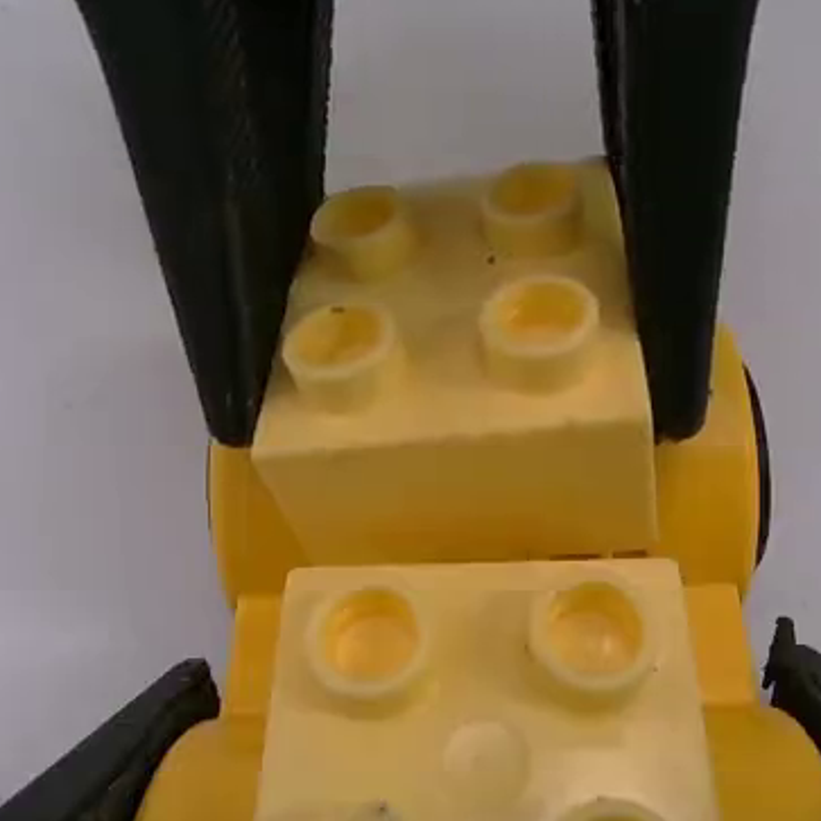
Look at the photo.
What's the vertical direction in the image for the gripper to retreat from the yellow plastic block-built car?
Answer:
Down.
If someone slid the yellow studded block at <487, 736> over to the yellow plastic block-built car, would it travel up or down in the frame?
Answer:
Up.
